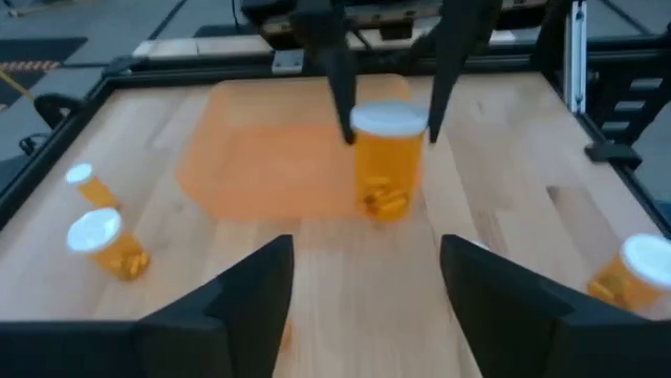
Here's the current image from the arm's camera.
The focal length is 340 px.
How much further from the camera does the spot at pixel 601,223 appear to be than the spot at pixel 428,324 (inches)? -> 2.3 inches.
Kindly provide the distance between the spot at pixel 288,76 and the spot at pixel 104,61. Give it in inches. -> 100.4 inches.
What's the range from the camera to the spot at pixel 367,19 (inches)? -> 8.2 inches.
the spot at pixel 104,61 further from lens than the spot at pixel 82,170 -> Yes.
The spot at pixel 288,76 vs the spot at pixel 42,317: is the first one nearer the camera? -> No.
Calculate the distance from the spot at pixel 82,170 to the spot at pixel 367,19. Give it in inches. -> 13.2 inches.
